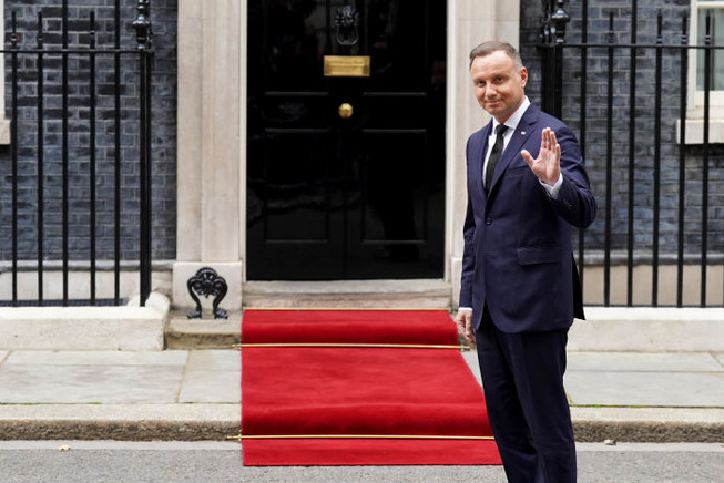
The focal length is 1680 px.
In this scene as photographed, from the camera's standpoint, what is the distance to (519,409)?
5728 millimetres

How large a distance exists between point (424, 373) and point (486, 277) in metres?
3.09

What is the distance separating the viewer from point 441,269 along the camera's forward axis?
10.4 meters

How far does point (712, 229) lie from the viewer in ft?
34.3

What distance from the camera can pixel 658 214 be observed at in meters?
9.16

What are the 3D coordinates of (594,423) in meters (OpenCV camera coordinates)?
(1.08, 0.84, 7.73)

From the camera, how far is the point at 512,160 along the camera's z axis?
559 centimetres

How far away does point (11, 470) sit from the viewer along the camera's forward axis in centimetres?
708

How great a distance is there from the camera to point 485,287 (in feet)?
18.7

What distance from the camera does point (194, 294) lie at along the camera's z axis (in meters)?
9.88

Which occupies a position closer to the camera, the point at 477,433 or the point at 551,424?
the point at 551,424

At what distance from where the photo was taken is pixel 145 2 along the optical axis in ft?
30.9

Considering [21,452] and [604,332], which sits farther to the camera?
[604,332]

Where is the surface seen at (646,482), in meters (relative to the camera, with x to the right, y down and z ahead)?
(1.19, 1.00, 6.94)

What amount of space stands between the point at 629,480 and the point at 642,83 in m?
3.93

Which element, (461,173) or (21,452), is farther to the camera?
(461,173)

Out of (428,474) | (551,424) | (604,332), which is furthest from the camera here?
(604,332)

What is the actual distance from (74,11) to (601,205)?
3.40m

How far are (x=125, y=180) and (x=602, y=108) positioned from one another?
2945mm

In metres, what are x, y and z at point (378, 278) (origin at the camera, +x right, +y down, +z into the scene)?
(0.10, 0.23, 10.46)

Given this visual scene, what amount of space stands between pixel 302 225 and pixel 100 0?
1820 mm

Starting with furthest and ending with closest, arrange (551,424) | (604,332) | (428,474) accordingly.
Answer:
(604,332)
(428,474)
(551,424)

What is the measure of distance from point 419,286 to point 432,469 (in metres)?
3.24
